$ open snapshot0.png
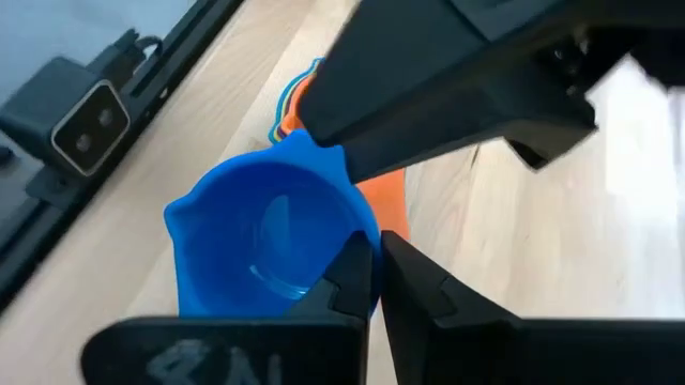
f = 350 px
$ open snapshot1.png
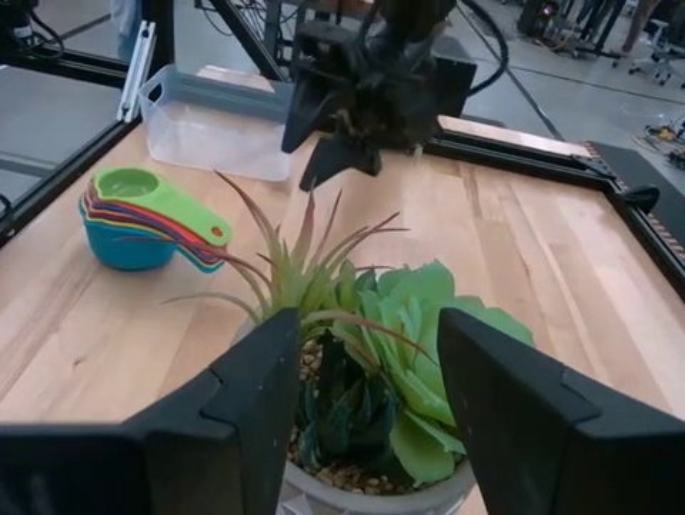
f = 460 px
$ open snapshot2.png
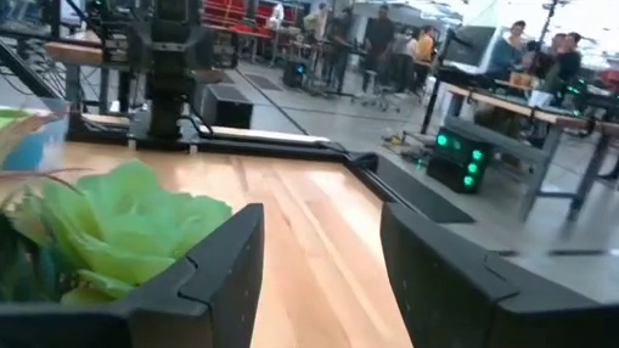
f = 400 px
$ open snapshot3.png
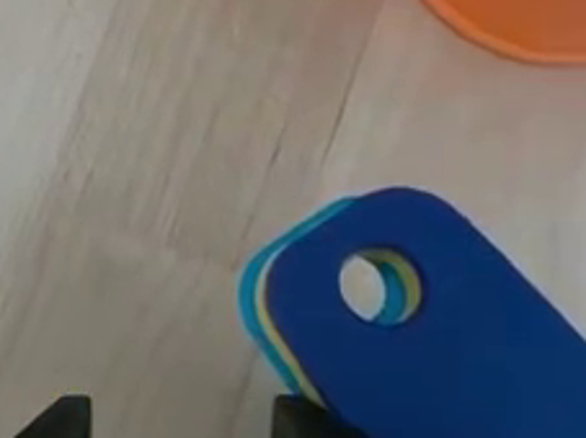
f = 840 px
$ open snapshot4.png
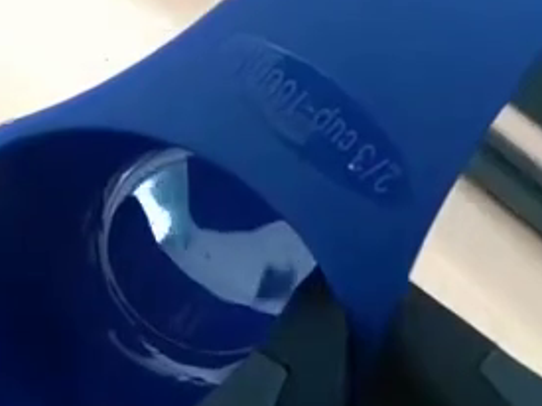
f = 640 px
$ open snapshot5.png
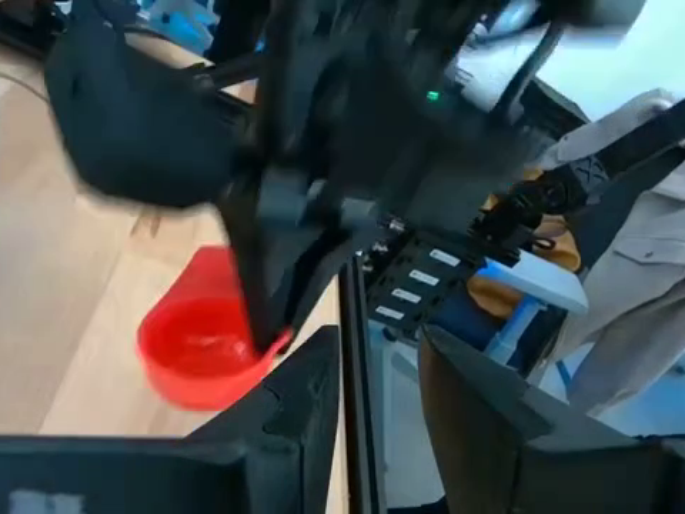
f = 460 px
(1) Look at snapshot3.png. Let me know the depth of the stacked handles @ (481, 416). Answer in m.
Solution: 0.106
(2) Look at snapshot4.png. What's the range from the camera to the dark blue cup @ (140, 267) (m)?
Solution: 0.136
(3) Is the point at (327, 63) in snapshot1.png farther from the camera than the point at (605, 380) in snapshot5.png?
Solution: no
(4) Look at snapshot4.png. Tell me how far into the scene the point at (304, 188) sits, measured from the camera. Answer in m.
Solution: 0.088
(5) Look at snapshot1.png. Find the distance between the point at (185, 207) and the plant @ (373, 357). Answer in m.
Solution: 0.254
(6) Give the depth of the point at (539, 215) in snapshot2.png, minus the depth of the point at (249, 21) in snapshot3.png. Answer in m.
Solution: 3.154
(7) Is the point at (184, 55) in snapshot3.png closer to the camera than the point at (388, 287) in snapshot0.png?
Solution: no
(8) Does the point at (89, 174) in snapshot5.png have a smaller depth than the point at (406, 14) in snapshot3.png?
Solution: yes
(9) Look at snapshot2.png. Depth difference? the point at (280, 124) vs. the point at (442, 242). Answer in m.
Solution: 4.177
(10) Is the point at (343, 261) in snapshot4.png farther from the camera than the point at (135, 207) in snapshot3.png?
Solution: no
